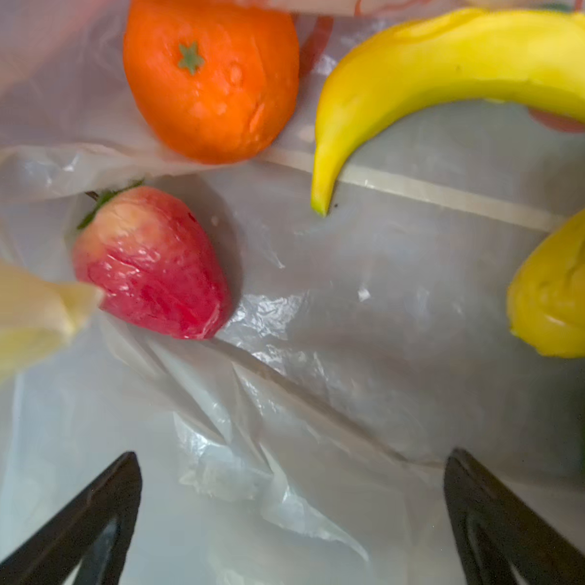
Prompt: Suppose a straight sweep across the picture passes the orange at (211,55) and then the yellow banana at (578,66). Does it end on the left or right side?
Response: Right.

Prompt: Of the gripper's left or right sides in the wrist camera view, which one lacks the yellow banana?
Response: Left.

